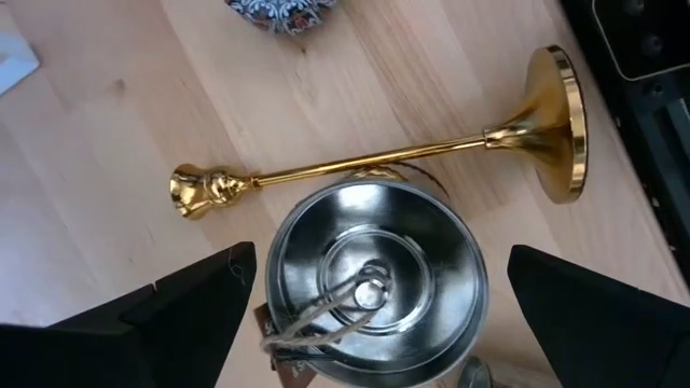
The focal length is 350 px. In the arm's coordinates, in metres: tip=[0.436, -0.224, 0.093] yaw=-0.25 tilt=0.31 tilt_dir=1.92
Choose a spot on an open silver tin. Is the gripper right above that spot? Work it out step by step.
Open silver tin: at (371, 286)
Spot straight below the gripper: (383, 249)
Error right in the picture ≈ -0.004 m
Error up in the picture ≈ -0.012 m
Picture right, in the arm's axes = (cos(yaw), sin(yaw)) = (cos(-0.25), sin(-0.25)) = (0.969, -0.247)
Picture up, in the arm's axes = (-sin(yaw), cos(yaw)) = (0.247, 0.969)
Move = error right · picture right + error up · picture up = -0.004 · (0.969, -0.247) + (-0.012) · (0.247, 0.969) = (-0.007, -0.011) m
New position = tip + move = (0.436, -0.224) + (-0.007, -0.011) = (0.429, -0.235) m
Distance to move = √((-0.007)² + (-0.011)²) = 0.013 m
Lined up (within 0.02 m)? 0.013 < 0.02, so yes
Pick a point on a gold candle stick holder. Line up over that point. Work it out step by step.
Gold candle stick holder: at (367, 162)
Spot straight below the gripper: (383, 249)
Error right in the picture ≈ -0.016 m
Error up in the picture ≈ 0.031 m
Picture right, in the arm's axes = (cos(yaw), sin(yaw)) = (cos(-0.25), sin(-0.25)) = (0.969, -0.247)
Picture up, in the arm's axes = (-sin(yaw), cos(yaw)) = (0.247, 0.969)
Move = error right · picture right + error up · picture up = -0.016 · (0.969, -0.247) + 0.031 · (0.247, 0.969) = (-0.008, 0.034) m
New position = tip + move = (0.436, -0.224) + (-0.008, 0.034) = (0.428, -0.190) m
Distance to move = √((-0.008)² + 0.034²) = 0.035 m
Lined up to begin with (within 0.02 m)? 0.035 ≥ 0.02, so no
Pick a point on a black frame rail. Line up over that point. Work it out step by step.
Black frame rail: at (637, 43)
Spot straight below the gripper: (383, 249)
Error right in the picture ≈ 0.102 m
Error up in the picture ≈ 0.080 m
Picture right, in the arm's axes = (cos(yaw), sin(yaw)) = (cos(-0.25), sin(-0.25)) = (0.969, -0.247)
Picture up, in the arm's axes = (-sin(yaw), cos(yaw)) = (0.247, 0.969)
Move = error right · picture right + error up · picture up = 0.102 · (0.969, -0.247) + 0.080 · (0.247, 0.969) = (0.119, 0.052) m
New position = tip + move = (0.436, -0.224) + (0.119, 0.052) = (0.555, -0.172) m
Distance to move = √(0.119² + 0.052²) = 0.130 m
Lined up to begin with (within 0.02 m)? 0.130 ≥ 0.02, so no
